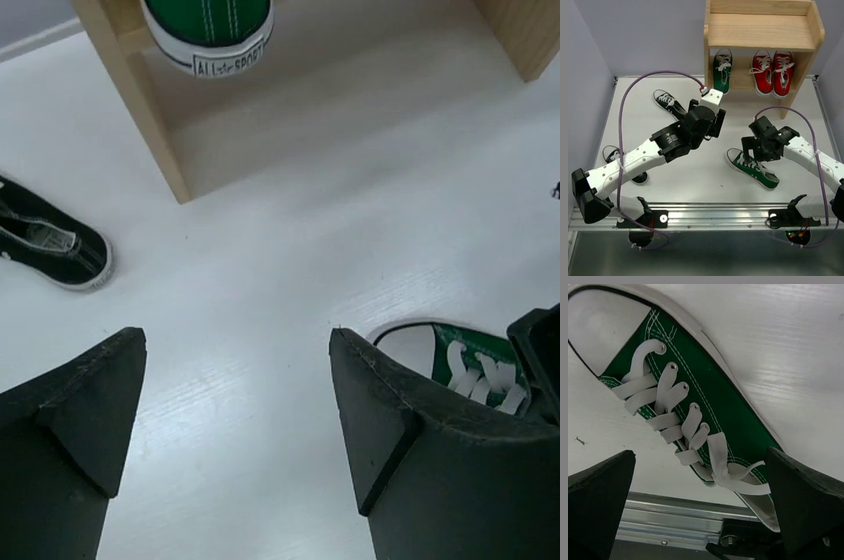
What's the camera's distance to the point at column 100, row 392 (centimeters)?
10.6
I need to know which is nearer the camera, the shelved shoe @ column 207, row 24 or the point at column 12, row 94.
shelved shoe @ column 207, row 24
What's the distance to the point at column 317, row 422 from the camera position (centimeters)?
40.1
